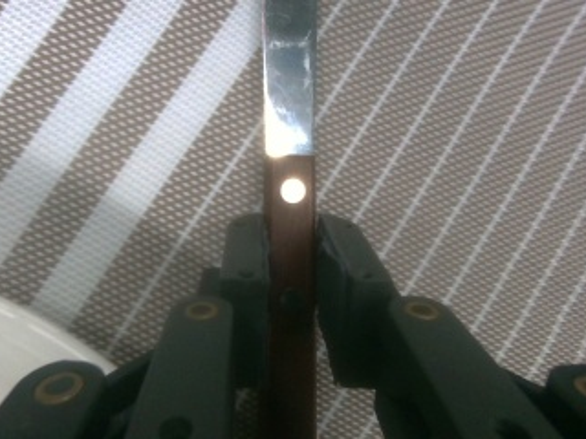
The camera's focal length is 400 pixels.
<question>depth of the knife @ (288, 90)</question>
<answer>9.0 centimeters.</answer>
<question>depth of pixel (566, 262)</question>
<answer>14.1 centimeters.</answer>
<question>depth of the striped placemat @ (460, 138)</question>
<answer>12.9 centimeters.</answer>
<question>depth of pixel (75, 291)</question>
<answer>10.1 centimeters.</answer>
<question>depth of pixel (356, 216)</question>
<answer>12.1 centimeters.</answer>
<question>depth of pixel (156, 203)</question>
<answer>10.6 centimeters.</answer>
